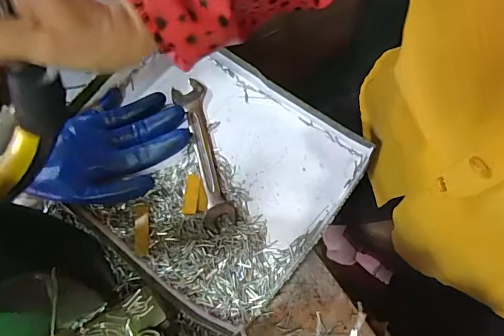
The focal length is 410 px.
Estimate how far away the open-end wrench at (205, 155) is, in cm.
44.3
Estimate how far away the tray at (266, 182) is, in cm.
43.2
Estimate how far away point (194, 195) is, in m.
0.428
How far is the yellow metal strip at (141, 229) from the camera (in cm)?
42.0
